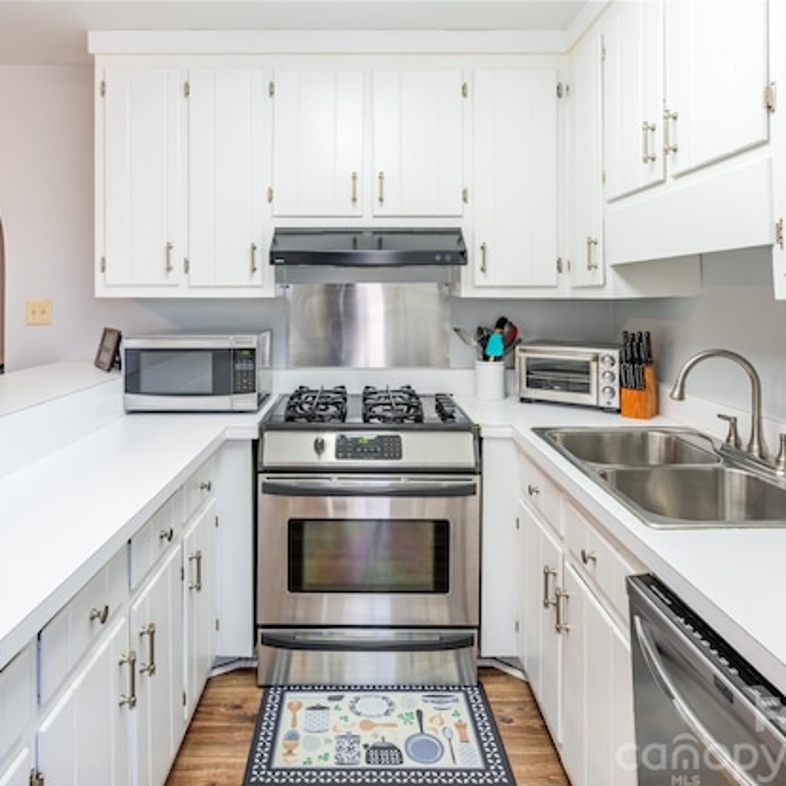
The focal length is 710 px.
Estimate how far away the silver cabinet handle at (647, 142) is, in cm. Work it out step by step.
Endpoints: (647, 121), (647, 163)
Physical span ≈ 11.6 cm
Span in the image = 163 - 121 = 42 px
Distance = focal length × physical span / span in the image = 710 × 11.6 / 42 = 196.1 cm
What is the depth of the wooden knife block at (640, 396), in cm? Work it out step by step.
Endpoints: (642, 365), (642, 420)
Physical span ≈ 19.4 cm
Span in the image = 420 - 365 = 55 px
Distance = focal length × physical span / span in the image = 710 × 19.4 / 55 = 250.4 cm
